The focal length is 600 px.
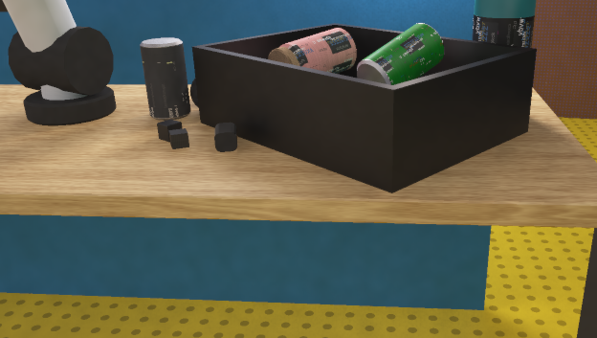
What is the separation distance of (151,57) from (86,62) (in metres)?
0.115

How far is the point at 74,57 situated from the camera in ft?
3.111

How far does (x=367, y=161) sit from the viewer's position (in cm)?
68.6

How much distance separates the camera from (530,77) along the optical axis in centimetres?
81.2

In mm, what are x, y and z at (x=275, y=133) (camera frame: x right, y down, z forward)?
(-31, -48, 811)

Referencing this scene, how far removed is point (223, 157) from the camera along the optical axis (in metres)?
0.805

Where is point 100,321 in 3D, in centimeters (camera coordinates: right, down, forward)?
(-56.4, 43.5, 173.5)

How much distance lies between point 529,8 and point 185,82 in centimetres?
53.8

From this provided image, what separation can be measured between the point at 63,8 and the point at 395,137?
0.592 meters

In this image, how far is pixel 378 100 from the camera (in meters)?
0.647

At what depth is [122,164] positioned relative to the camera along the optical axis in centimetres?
79.8

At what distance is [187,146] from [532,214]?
0.469 m

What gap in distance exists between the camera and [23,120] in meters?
1.012

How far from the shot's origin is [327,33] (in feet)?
2.929

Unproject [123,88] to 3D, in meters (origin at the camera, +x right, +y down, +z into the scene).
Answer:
(-0.341, -0.157, 1.193)

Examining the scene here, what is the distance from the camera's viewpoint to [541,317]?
1.629 meters

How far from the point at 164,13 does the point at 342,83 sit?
3.101 feet
